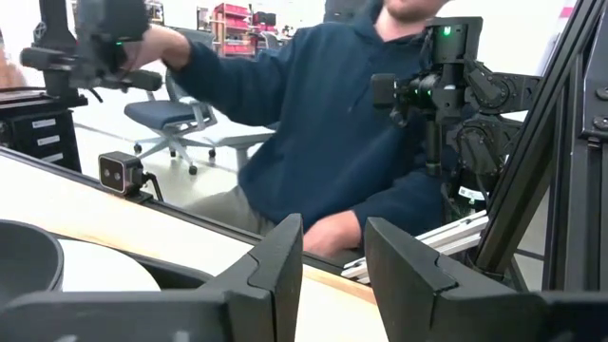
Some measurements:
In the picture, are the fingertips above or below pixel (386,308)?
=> Above
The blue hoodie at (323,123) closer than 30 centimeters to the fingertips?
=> No
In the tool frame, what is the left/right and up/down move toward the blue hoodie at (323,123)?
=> Right 1.6 centimeters, then down 4.2 centimeters
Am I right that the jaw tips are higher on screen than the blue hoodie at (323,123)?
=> No
